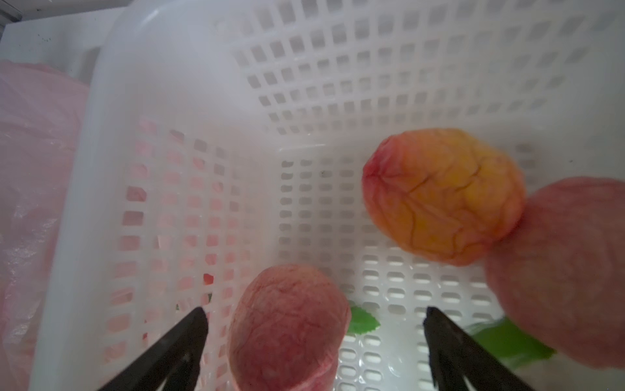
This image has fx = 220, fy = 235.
Seen from the camera, point x=178, y=317 lies at a depth of 10.9 cm.
The range from the camera to point x=185, y=349 is 8.0 cm.
The distance from point x=62, y=366 to point x=178, y=317 is 3.9 cm.
The camera's distance to point x=479, y=371 comes out to 6.5 cm.
Relative to the camera, point x=62, y=366 sits at a depth of 7.4 cm.
Looking through the camera, point x=458, y=265 is about 10.0 cm away.
In this image, the depth of point x=488, y=96 is roughly 12.3 cm.
Point x=270, y=116 is at a depth of 14.2 cm.
